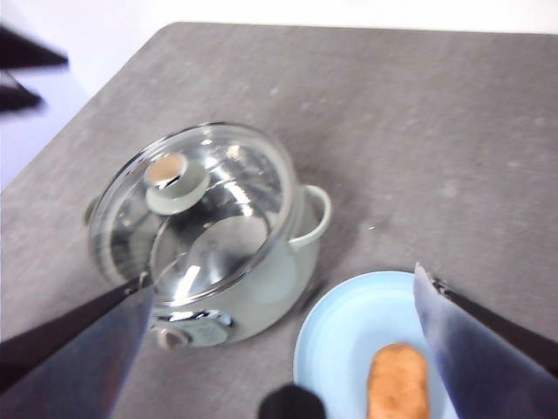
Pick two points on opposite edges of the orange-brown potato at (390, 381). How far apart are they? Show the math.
Real size ≈ 5.2 cm
Endpoints: (368, 381), (426, 381)
Apparent size = 426 - 368 = 58 px
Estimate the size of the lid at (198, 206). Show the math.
Real size ≈ 19.6 cm
Endpoints: (116, 283), (269, 140)
Apparent size = √((269 - 116)² + (283 - 140)²) = 209 px
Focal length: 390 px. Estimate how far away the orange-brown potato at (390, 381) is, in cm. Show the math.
Distance = focal length · real size / apparent size = 390 · 5.2 / 58 = 35.0 cm
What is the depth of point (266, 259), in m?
0.338
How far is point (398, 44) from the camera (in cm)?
67.7
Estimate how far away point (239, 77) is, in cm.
72.5
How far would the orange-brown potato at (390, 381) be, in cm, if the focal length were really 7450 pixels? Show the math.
Distance = focal length · real size / apparent size = 7450 · 5.2 / 58 = 667.9 cm
